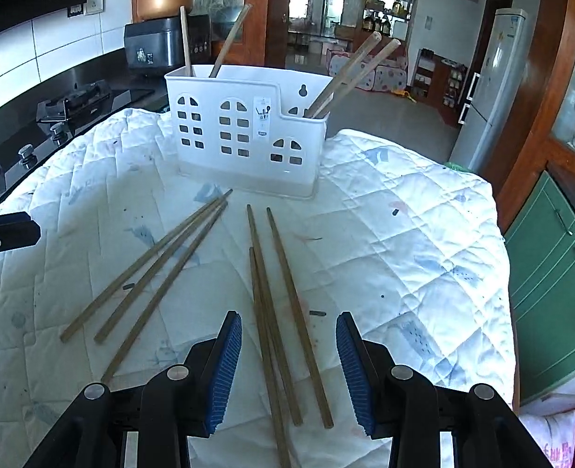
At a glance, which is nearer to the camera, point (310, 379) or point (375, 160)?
point (310, 379)

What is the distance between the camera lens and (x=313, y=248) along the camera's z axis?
0.973ft

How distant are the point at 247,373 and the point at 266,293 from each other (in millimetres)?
75

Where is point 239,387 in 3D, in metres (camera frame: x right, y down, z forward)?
(-0.036, 0.113, 0.190)

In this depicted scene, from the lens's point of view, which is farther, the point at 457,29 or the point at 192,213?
the point at 457,29

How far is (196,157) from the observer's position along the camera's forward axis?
349 millimetres

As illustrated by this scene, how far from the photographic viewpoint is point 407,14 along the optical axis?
3169 millimetres

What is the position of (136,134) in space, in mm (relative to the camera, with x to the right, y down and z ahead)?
(-282, -190, 464)

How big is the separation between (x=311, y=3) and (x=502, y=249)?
5.192 meters

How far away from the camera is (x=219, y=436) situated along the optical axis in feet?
0.528

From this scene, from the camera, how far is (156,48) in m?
0.741

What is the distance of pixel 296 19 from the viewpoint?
3.941 metres

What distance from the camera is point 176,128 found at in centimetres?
32.8

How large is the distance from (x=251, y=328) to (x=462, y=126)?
231.8 cm

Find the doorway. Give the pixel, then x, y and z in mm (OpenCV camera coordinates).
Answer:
(347,38), at (996, -3279, 3913)

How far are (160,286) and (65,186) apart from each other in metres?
0.280

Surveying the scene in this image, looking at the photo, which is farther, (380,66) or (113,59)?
(380,66)

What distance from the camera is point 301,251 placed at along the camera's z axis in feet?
0.957
